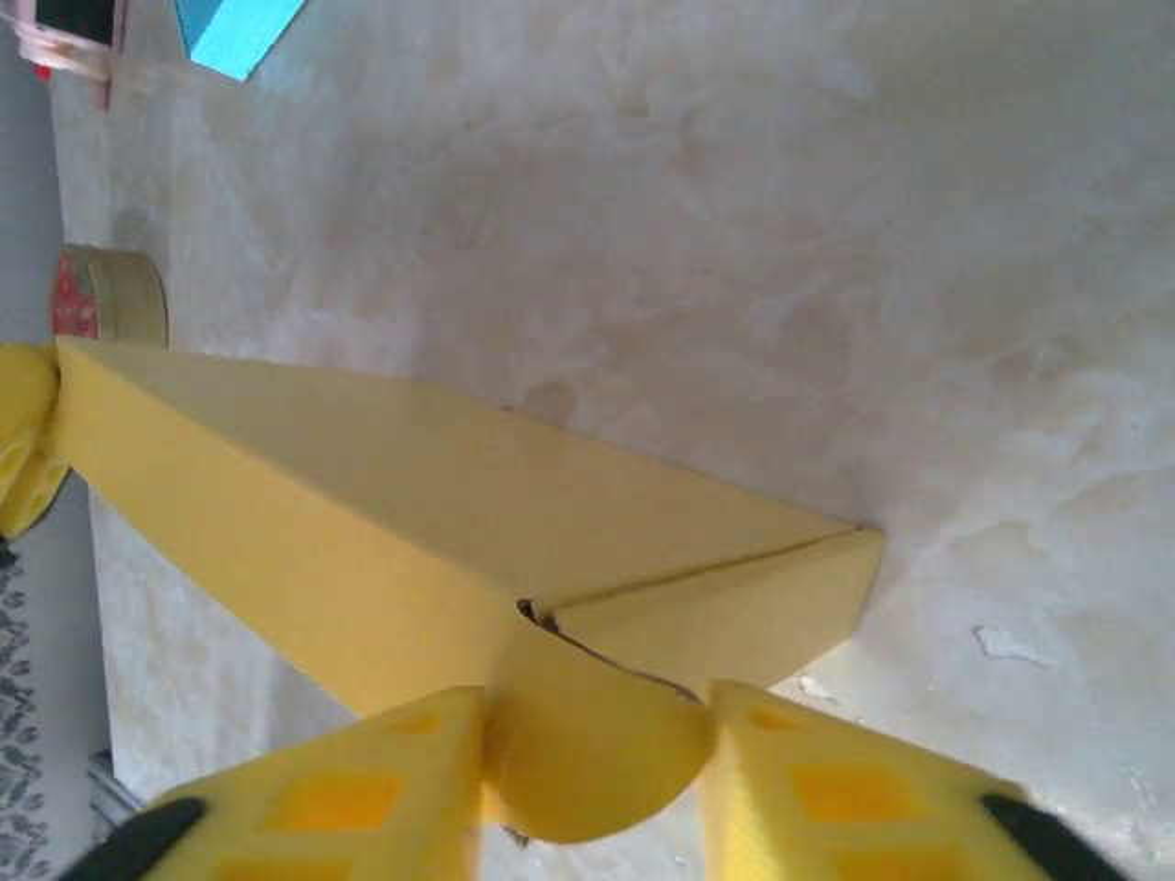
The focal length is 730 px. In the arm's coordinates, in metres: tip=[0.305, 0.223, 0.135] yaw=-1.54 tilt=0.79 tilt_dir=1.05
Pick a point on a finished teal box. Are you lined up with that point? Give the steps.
Finished teal box: pixel (230, 35)
Going straight down, the gripper lands at: (592, 721)
Gap right in the image ≈ -0.311 m
Gap up in the image ≈ 0.219 m
Image right, in the arm's axes = (cos(yaw), sin(yaw)) = (cos(-1.54), sin(-1.54)) = (0.031, -1.000)
Image up, in the arm's axes = (-sin(yaw), cos(yaw)) = (1.000, 0.031)
Move = gap right · image right + gap up · image up = -0.311 · (0.031, -1.000) + 0.219 · (1.000, 0.031) = (0.209, 0.318) m
Target = tip + move = (0.305, 0.223) + (0.209, 0.318) = (0.514, 0.541) m
Distance to move = √(0.209² + 0.318²) = 0.381 m
Lined up (within 0.02 m)? 0.381 ≥ 0.02, so no
